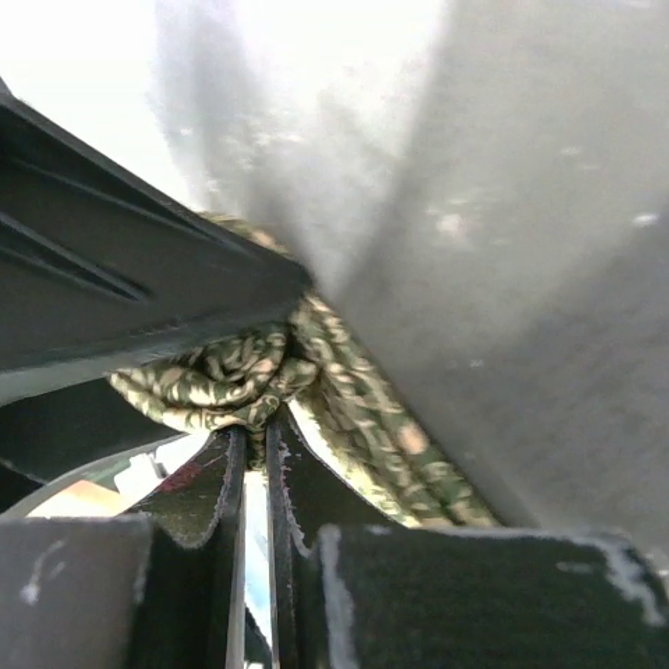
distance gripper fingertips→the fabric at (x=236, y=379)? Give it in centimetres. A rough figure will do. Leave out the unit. 3
